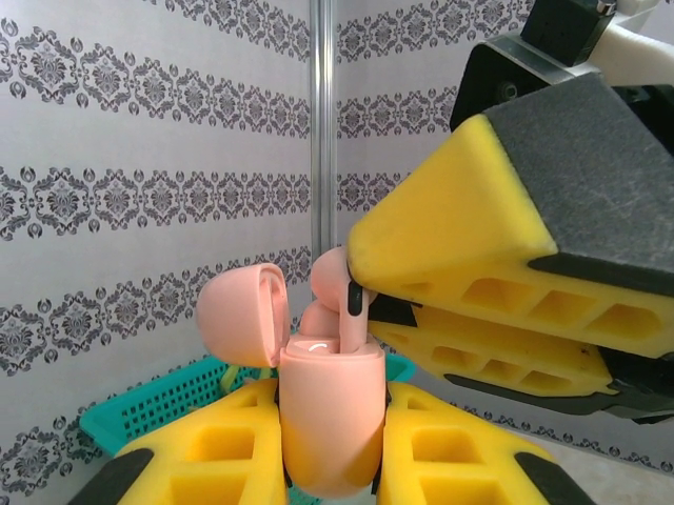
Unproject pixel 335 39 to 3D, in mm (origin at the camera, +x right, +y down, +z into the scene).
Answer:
(10, -400, 759)

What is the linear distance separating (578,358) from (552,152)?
1.95 inches

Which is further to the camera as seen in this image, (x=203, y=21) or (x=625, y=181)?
(x=203, y=21)

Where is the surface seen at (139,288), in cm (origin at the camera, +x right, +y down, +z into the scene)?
(-23.9, 4.1, 51.8)

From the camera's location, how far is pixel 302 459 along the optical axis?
0.231ft

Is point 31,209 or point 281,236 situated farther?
point 281,236

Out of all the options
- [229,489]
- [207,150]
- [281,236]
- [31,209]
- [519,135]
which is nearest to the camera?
[229,489]

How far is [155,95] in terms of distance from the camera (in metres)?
0.515

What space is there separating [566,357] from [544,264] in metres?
0.041

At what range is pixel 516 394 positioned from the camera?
4.33 inches

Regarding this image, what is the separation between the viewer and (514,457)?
0.198 ft

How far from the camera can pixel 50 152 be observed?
0.421m

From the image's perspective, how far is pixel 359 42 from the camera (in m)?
0.733

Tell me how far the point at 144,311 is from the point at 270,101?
15.36 inches

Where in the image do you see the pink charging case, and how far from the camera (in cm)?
[326,410], 6.9 cm

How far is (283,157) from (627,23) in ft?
2.059

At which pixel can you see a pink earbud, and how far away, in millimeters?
(350, 324), 82 millimeters

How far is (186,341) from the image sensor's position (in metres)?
0.586

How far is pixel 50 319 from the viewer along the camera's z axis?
433 millimetres
